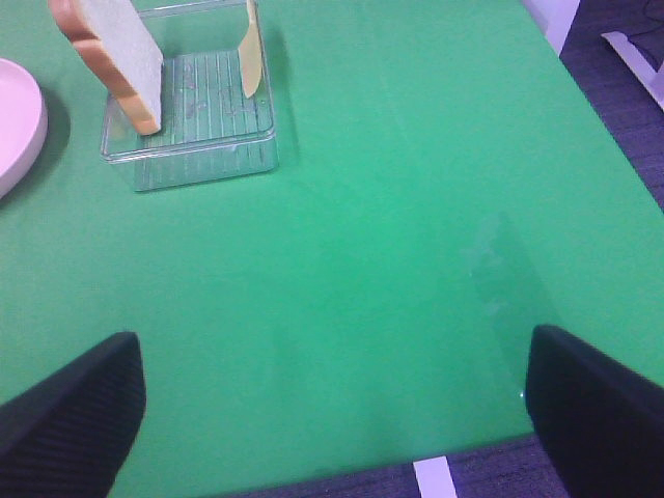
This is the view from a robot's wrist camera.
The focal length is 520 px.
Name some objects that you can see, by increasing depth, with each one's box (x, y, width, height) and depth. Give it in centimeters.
clear plastic basket: [101, 0, 177, 191], 46.2 cm
pink plate: [0, 58, 48, 140], 47.1 cm

